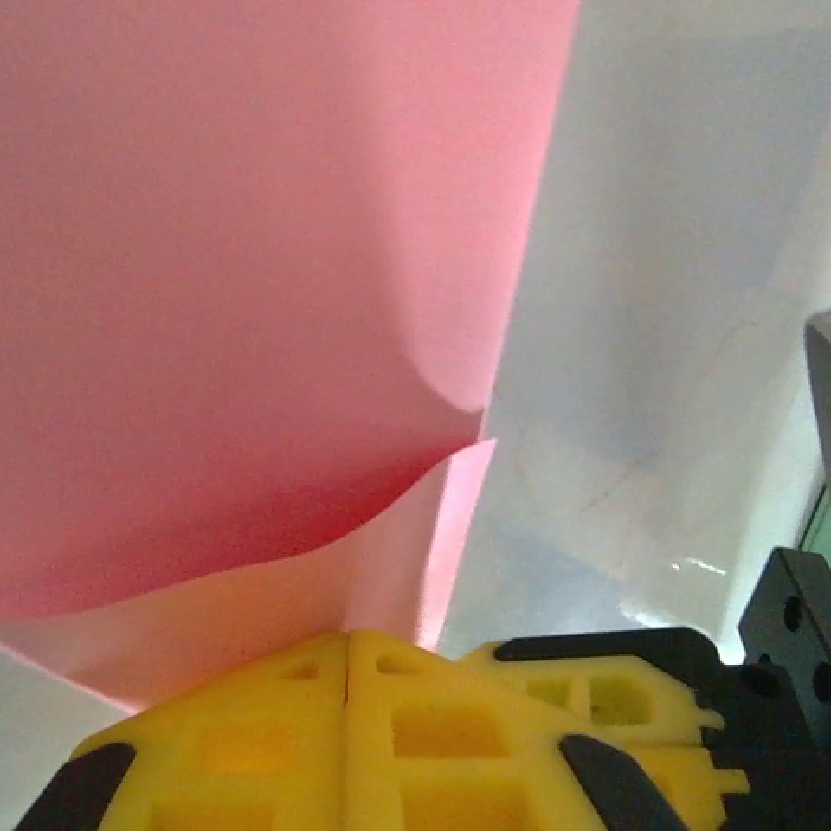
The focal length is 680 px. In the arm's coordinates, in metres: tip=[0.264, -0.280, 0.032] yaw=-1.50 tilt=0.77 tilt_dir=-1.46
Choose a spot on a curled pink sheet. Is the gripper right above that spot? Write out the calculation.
Curled pink sheet: pixel (163, 295)
Spot straight below the gripper: (293, 627)
Error right in the picture ~ -0.013 m
Error up in the picture ~ 0.051 m
Picture right, in the arm's axes = (cos(yaw), sin(yaw)) = (cos(-1.50), sin(-1.50)) = (0.071, -0.997)
Picture up, in the arm's axes = (-sin(yaw), cos(yaw)) = (0.997, 0.071)
Move = error right * picture right + error up * picture up = -0.013 * (0.071, -0.997) + 0.051 * (0.997, 0.071) = (0.050, 0.017) m
New position = tip + move = (0.264, -0.280) + (0.050, 0.017) = (0.314, -0.263) m
Distance to move = sqrt(0.050**2 + 0.017**2) = 0.053 m
Lined up (within 0.02 m)? 0.053 >= 0.02, so no
